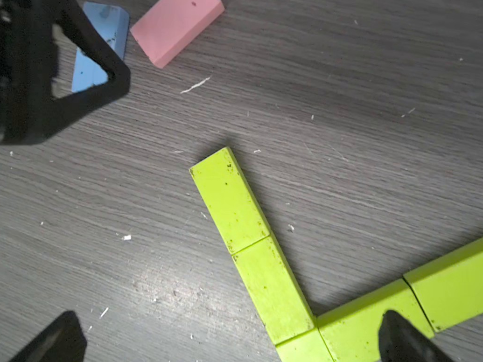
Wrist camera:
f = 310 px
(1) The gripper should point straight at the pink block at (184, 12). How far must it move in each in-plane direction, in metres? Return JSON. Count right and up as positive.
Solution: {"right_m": -0.038, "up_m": 0.069}
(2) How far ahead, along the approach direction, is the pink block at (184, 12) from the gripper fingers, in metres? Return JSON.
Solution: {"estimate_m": 0.162}
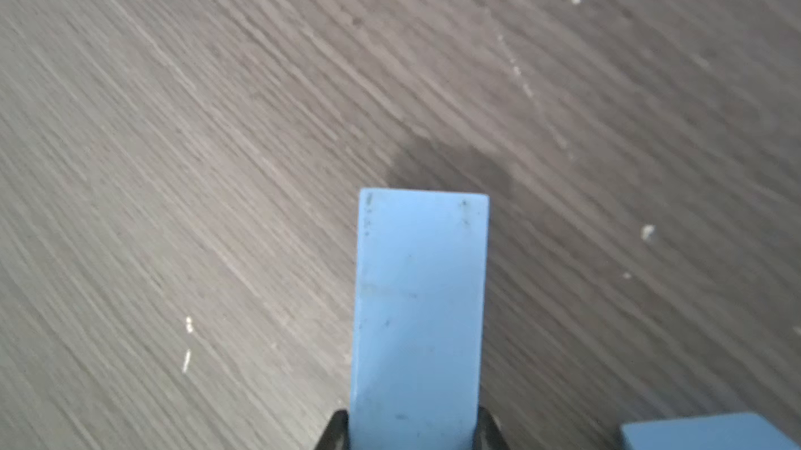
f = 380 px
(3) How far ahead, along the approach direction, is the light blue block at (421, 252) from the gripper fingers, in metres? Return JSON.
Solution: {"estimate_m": 0.005}
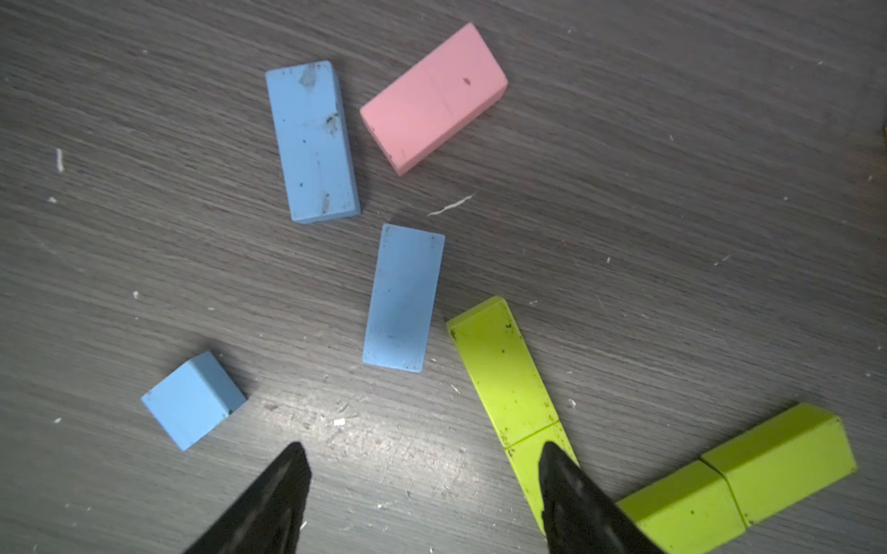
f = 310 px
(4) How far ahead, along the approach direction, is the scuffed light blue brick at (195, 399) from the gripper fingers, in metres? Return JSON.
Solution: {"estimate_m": 0.039}
